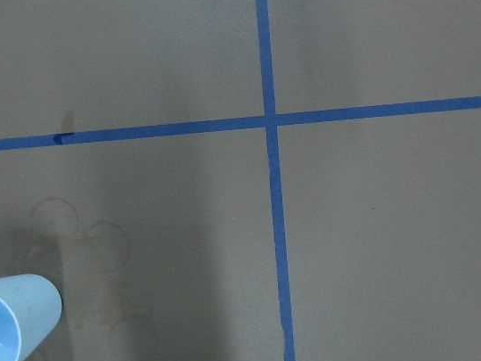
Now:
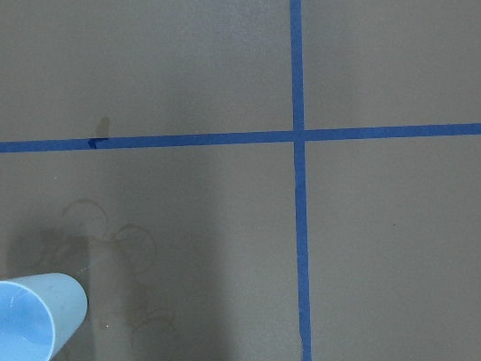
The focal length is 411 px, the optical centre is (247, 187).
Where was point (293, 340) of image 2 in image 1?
[274, 332]
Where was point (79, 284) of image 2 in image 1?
[52, 284]
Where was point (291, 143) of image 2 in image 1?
[263, 128]
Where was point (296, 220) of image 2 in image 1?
[271, 208]
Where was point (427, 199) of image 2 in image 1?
[406, 180]
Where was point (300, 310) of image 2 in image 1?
[280, 300]
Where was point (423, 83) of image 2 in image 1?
[397, 59]
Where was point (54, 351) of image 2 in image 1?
[23, 354]
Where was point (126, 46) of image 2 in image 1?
[88, 36]
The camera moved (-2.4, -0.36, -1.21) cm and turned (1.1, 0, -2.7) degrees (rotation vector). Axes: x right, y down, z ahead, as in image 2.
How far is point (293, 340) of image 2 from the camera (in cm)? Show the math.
Same point in image 1: (274, 332)
Lens distortion: small
Without the rotation = (274, 332) rotated by (-1.1, 0, 2.7) degrees = (267, 342)
Disparity in x = 267 - 293 = -26 px
Pixels from centre = 267 - 247 = 20 px
Depth = (focal length × move right - pixels from centre × move ahead) / disparity = (411 × (-2.4) - 20 × (-1.21)) / (-26) = (-986.4 - (-24.2)) / (-26) = -962.2 / (-26) = 37.0 cm
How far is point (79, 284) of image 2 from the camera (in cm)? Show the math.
Same point in image 1: (52, 284)
Lens distortion: small
Without the rotation = (52, 284) rotated by (-1.1, 0, 2.7) degrees = (47, 283)
Disparity in x = 47 - 79 = -32 px
Pixels from centre = 47 - 247 = -200 px
Depth = (focal length × move right - pixels from centre × move ahead) / disparity = (411 × (-2.4) - (-200) × (-1.21)) / (-32) = (-986.4 - 242) / (-32) = -1228.4 / (-32) = 38.4 cm
